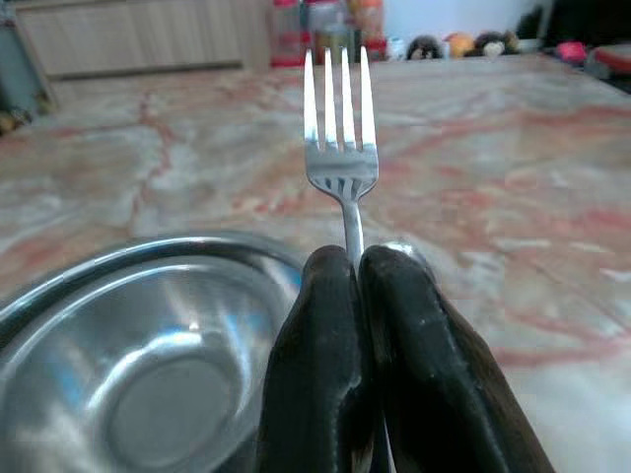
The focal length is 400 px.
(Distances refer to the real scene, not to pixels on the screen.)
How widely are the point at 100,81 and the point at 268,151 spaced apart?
0.712 metres

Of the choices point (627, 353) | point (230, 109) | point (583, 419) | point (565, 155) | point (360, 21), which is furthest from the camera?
point (360, 21)

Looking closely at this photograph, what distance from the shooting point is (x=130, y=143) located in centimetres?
45.6

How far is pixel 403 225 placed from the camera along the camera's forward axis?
0.889 feet

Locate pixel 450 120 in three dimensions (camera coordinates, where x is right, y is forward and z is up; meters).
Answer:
(0.148, 0.440, 0.126)

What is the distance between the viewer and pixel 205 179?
35.5 centimetres

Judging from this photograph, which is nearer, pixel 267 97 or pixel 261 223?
pixel 261 223

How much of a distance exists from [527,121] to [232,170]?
0.314 metres

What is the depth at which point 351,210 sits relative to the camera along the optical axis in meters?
0.118

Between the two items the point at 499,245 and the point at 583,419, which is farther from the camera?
the point at 499,245

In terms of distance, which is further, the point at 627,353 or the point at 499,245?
the point at 499,245

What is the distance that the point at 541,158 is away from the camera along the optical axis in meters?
0.342

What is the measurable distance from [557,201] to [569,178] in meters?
0.042

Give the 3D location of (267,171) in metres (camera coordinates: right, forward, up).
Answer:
(-0.045, 0.359, 0.056)

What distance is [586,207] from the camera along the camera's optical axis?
0.895 ft

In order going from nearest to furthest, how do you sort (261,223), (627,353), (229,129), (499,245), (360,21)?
1. (627,353)
2. (499,245)
3. (261,223)
4. (229,129)
5. (360,21)

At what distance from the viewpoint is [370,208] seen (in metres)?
0.292

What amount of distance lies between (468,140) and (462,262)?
20.1 centimetres

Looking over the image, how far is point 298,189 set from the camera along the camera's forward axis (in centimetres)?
32.5

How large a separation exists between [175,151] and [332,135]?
33.0 centimetres

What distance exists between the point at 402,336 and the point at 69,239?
299mm

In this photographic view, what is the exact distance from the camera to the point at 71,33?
2.762ft

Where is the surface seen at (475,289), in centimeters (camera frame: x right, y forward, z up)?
(8.5, 21.3, -3.0)
